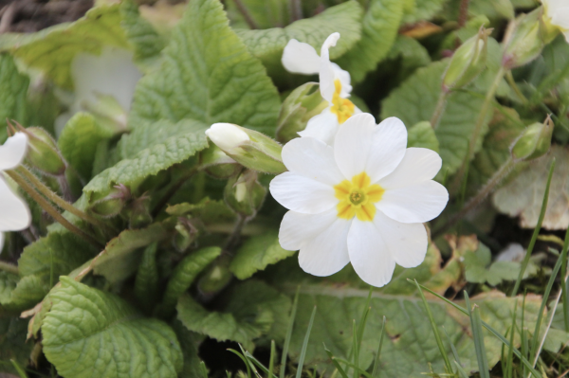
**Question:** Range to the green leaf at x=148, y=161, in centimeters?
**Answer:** 15.3 cm.

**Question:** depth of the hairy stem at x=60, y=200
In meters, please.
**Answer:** 0.156 m.

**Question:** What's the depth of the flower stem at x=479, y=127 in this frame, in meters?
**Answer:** 0.180 m.

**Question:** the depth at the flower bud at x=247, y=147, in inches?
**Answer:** 5.7 in.

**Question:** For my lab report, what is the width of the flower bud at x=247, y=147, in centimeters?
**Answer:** 0.6 cm.

